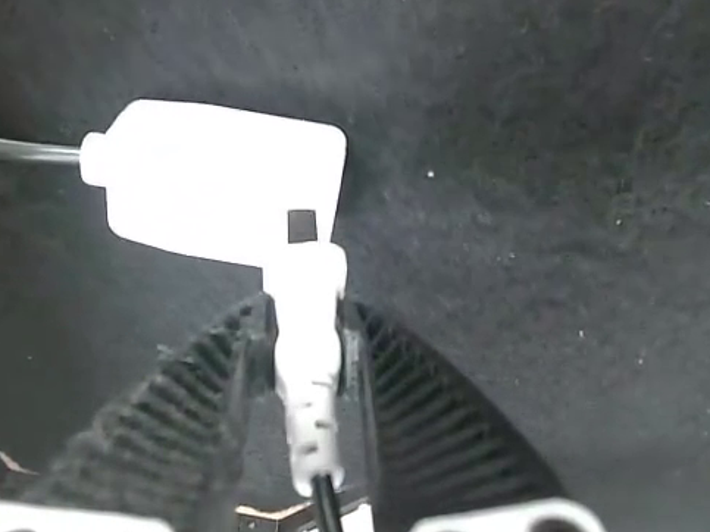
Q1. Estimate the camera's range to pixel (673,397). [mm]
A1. About 207mm.

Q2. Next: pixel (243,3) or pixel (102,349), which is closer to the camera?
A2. Looks like pixel (243,3).

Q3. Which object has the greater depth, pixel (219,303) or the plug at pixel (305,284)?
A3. The more distant is pixel (219,303).

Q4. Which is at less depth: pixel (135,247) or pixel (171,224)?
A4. Pixel (171,224), it seems.

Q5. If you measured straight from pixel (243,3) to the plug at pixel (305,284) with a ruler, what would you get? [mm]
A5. I'd say 56mm.

